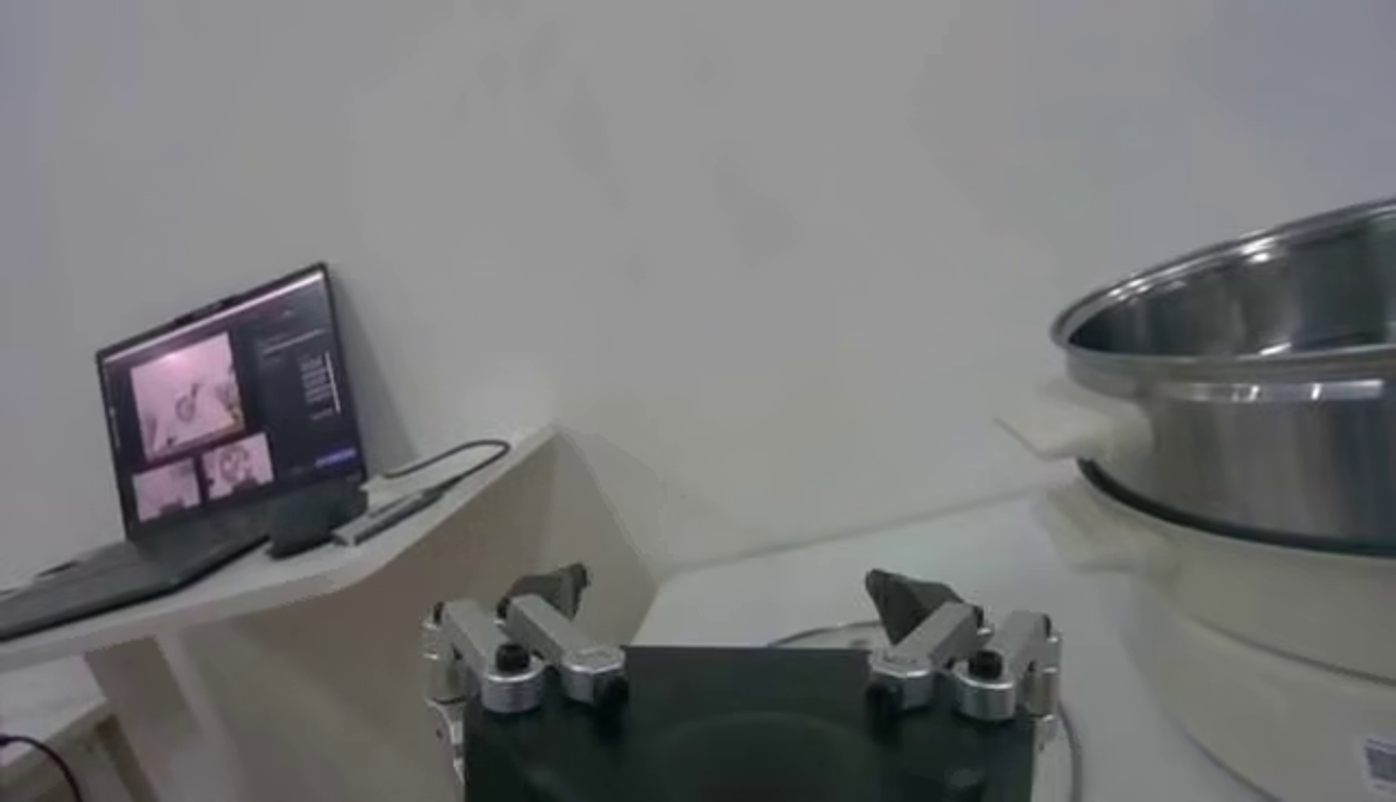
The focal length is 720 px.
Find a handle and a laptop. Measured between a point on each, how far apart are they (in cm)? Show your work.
Handle: at (1074, 423), depth ≈ 30.7 cm
Laptop: at (225, 389), depth ≈ 83.8 cm
Difference in the image plane ≈ 72.2 cm
Depth difference = 83.8 − 30.7 = 53.1 cm
Straight-line distance = √(difference in the image plane² + depth difference²) = √(72.2² + 53.1²) = 89.6 cm
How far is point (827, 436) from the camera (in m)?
0.724
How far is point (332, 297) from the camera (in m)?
0.806
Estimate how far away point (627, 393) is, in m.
0.760
